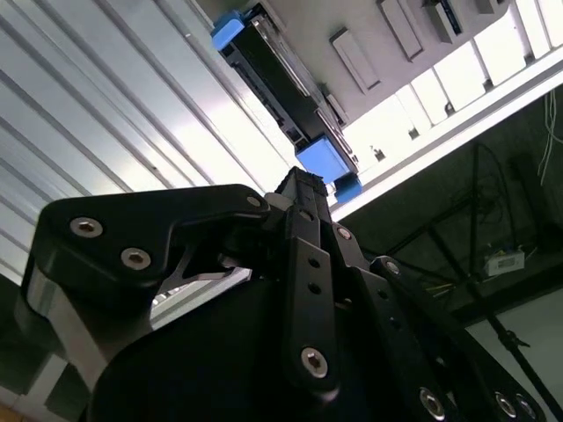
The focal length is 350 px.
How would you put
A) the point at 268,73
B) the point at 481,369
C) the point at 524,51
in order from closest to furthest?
the point at 481,369
the point at 268,73
the point at 524,51

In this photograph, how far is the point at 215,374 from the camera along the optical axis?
63mm

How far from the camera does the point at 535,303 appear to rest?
159.2cm

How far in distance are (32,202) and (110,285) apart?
400 mm

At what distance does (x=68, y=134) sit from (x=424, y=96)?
0.36 metres

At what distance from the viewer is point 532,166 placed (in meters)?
1.30

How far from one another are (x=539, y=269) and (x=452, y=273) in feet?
1.34

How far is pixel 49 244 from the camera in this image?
2.75 inches

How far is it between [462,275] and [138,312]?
4.138ft

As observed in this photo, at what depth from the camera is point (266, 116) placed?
34.4 cm

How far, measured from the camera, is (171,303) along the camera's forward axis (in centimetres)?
46.9

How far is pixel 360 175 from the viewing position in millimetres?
379

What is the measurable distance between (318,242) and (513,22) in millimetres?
327

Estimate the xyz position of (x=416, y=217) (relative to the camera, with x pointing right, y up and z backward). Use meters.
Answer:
(0.541, -0.037, -1.381)

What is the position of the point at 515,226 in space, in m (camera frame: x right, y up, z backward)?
(0.976, -0.075, -1.428)

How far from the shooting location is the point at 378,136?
0.36 meters

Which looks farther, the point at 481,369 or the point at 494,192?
the point at 494,192

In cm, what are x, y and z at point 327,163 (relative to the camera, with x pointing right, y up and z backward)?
(2.7, 2.5, -19.8)

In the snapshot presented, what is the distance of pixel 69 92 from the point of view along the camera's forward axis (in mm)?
327

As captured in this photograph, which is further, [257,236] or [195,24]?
[195,24]

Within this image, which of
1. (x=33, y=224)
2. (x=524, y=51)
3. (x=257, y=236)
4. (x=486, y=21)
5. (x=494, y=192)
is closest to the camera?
(x=257, y=236)

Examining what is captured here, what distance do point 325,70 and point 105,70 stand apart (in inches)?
7.92

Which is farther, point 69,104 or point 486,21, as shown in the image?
point 69,104
